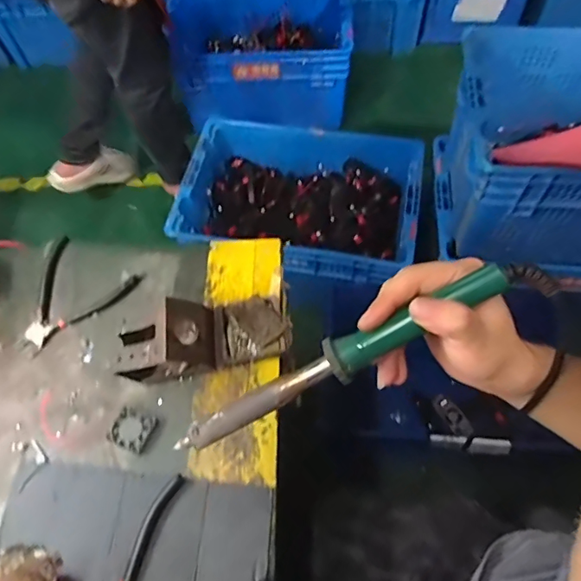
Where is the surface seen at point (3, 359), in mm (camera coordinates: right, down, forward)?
(-331, 79, 570)

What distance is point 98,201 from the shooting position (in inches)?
66.56

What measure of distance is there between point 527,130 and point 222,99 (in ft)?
3.045

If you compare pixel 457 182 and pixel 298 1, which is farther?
pixel 298 1

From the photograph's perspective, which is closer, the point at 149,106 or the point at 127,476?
the point at 127,476

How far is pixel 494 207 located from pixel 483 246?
0.139 m

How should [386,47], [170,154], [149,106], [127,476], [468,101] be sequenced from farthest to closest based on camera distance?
[386,47]
[170,154]
[149,106]
[468,101]
[127,476]

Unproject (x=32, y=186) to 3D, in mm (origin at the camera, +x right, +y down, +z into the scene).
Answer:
(-875, -353, 1677)

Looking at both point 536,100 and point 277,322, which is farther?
point 536,100

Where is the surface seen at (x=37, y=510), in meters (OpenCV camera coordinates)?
(-0.245, 0.213, 0.479)

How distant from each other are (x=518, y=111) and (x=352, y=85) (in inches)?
41.67

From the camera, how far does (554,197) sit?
87.5cm

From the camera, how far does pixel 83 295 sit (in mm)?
592

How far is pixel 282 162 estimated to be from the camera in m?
1.425

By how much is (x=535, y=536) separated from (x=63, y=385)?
53.7cm

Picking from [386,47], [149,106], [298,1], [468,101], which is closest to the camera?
[468,101]

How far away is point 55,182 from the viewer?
1511 millimetres

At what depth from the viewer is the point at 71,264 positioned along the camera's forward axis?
607 mm

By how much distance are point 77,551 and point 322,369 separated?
315 mm

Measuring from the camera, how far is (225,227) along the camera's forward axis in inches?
52.21

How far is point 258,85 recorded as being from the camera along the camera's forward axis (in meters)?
1.575

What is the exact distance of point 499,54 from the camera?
1.074 m

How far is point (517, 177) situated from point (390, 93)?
1391 mm
